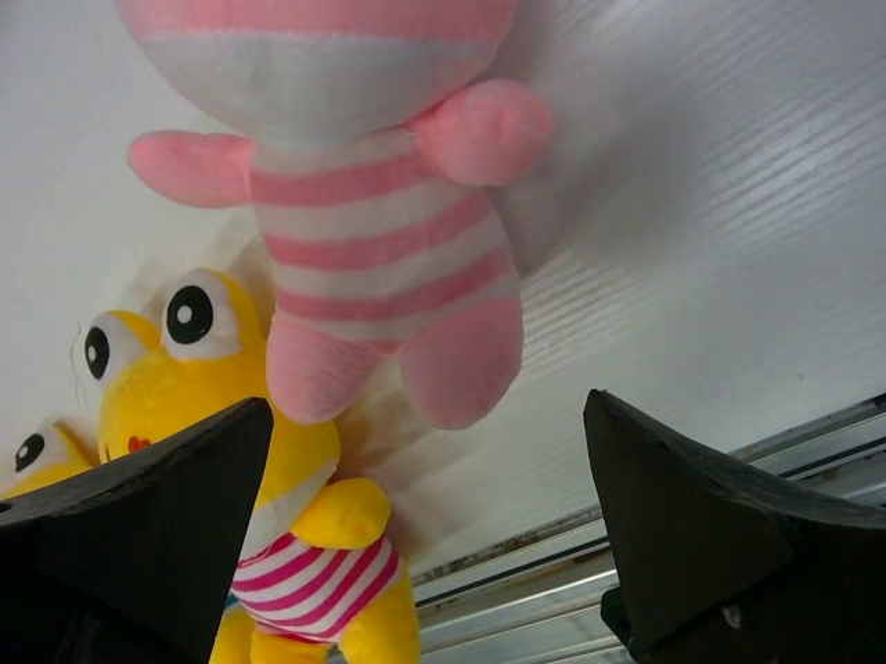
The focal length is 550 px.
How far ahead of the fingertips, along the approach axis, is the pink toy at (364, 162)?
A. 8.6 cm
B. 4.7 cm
B
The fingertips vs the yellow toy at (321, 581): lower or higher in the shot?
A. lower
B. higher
B
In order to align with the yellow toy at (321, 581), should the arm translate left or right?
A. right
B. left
B
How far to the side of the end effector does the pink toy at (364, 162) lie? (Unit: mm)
16 mm left
